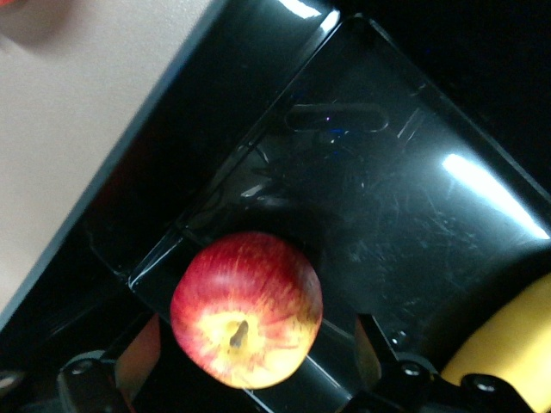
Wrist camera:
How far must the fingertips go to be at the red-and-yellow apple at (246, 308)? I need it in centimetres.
about 3.3 cm

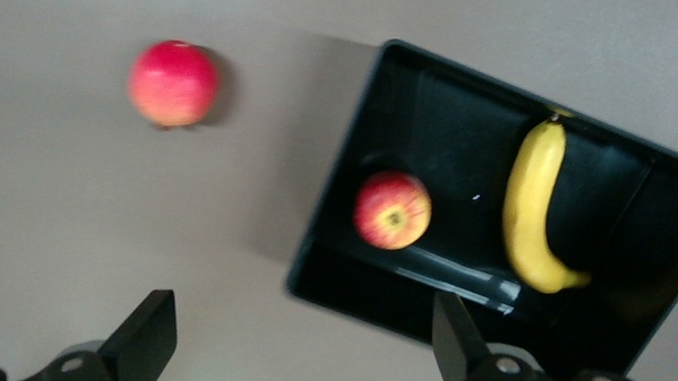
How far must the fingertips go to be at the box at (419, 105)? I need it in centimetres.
about 31.4 cm

